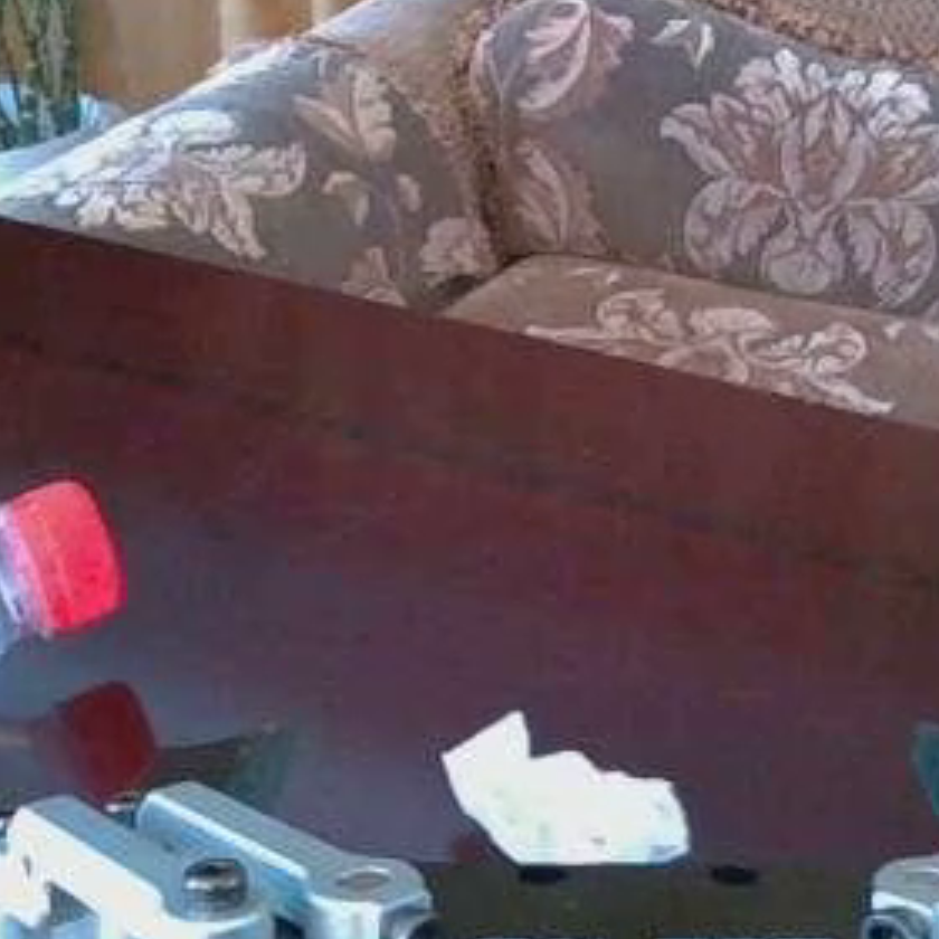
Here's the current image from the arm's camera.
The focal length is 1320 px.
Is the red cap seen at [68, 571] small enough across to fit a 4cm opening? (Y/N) Y
